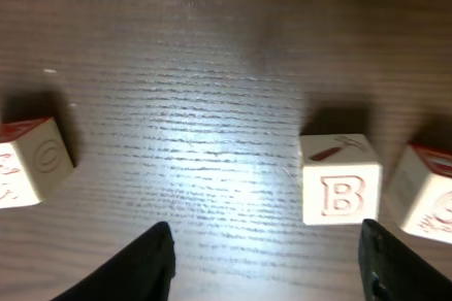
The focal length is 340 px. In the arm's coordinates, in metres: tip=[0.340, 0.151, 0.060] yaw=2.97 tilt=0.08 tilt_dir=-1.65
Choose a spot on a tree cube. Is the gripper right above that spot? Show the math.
Tree cube: at (11, 163)
Where the gripper would land: (261, 148)
Error right in the image ~ -0.101 m
Error up in the image ~ 0.005 m, after correcting for the viewing angle (in raw pixels, the point is below the landing spot)
Image right, in the arm's axes = (cos(yaw), sin(yaw)) = (cos(2.97), sin(2.97)) = (-0.985, 0.171)
Image up, in the arm's axes = (-sin(yaw), cos(yaw)) = (-0.171, -0.985)
Move = error right * image right + error up * image up = -0.101 * (-0.985, 0.171) + 0.005 * (-0.171, -0.985) = (0.099, -0.022) m
Goal = tip + move = (0.340, 0.151) + (0.099, -0.022) = (0.439, 0.129) m
Distance to move = sqrt(0.099**2 + (-0.022)**2) = 0.101 m
Lined up (within 0.02 m)? 0.101 >= 0.02, so no
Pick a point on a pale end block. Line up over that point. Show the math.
Pale end block: at (441, 195)
Where the gripper would land: (261, 148)
Error right in the image ~ 0.072 m
Error up in the image ~ -0.008 m
Image right, in the arm's axes = (cos(yaw), sin(yaw)) = (cos(2.97), sin(2.97)) = (-0.985, 0.171)
Image up, in the arm's axes = (-sin(yaw), cos(yaw)) = (-0.171, -0.985)
Move = error right * image right + error up * image up = 0.072 * (-0.985, 0.171) + (-0.008) * (-0.171, -0.985) = (-0.070, 0.020) m
Goal = tip + move = (0.340, 0.151) + (-0.070, 0.020) = (0.270, 0.171) m
Distance to move = sqrt((-0.070)**2 + 0.020**2) = 0.073 m
Lined up to begin with (within 0.02 m)? 0.073 >= 0.02, so no
